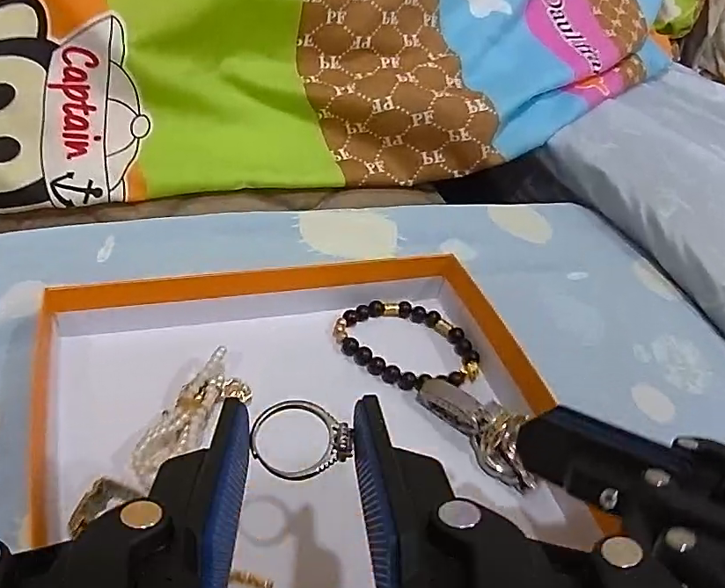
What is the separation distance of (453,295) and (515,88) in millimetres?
249

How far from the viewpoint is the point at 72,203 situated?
0.324 meters

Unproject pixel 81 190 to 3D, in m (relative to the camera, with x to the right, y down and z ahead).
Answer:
(-0.189, -0.070, 0.326)

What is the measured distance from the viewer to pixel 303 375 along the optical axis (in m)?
0.244

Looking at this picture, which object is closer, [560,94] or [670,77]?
[560,94]

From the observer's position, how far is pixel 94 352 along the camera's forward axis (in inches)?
8.86

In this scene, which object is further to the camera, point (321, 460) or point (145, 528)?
point (321, 460)

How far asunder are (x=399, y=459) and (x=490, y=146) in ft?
1.245

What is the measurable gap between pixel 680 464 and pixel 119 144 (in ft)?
1.247

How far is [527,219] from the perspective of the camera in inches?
15.40

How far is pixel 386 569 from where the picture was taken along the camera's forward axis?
0.079 m

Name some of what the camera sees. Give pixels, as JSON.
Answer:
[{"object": "silver ring", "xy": [300, 441]}]

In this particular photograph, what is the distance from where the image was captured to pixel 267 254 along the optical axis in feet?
0.987

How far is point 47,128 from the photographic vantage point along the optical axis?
317mm

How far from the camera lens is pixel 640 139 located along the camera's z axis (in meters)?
0.470

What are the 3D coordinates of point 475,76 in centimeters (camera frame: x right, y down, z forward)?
(10.2, -18.7, 43.6)

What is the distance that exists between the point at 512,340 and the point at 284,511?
12.7 centimetres

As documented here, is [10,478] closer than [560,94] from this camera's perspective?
Yes
